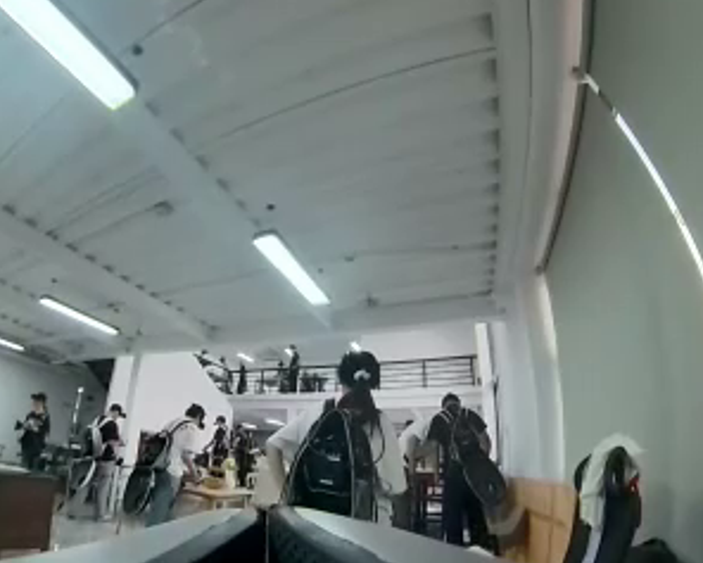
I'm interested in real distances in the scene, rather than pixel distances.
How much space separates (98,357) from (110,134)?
4.34 meters

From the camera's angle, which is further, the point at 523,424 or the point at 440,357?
the point at 440,357

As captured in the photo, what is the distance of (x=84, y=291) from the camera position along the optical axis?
4.00m

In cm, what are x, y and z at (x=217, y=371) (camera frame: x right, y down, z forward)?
(-215.9, 146.7, 537.9)

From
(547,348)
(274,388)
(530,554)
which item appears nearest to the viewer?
(530,554)

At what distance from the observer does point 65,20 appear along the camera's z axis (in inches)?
41.35

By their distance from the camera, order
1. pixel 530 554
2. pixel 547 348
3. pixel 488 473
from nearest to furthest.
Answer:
1. pixel 530 554
2. pixel 547 348
3. pixel 488 473

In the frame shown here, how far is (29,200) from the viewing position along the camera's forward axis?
2.46 meters

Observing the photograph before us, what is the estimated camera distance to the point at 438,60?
1907 millimetres

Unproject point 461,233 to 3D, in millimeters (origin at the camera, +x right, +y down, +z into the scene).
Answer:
(1018, -441, 3347)

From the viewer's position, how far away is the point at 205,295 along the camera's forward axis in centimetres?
427.3

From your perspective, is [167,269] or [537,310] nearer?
[537,310]

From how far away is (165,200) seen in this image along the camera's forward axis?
2720 mm

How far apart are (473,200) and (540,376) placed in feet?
4.80

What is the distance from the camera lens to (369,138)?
2383 mm

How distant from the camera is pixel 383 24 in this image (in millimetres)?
1715

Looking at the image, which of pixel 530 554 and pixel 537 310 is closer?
pixel 530 554

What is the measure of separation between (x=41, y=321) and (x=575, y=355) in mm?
7041

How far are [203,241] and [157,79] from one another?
172.1cm

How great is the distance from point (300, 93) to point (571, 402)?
106.27 inches

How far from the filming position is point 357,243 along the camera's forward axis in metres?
3.44

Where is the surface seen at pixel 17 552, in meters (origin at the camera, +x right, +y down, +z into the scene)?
(-2.794, 2.347, 1.676)

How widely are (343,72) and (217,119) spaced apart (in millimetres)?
847
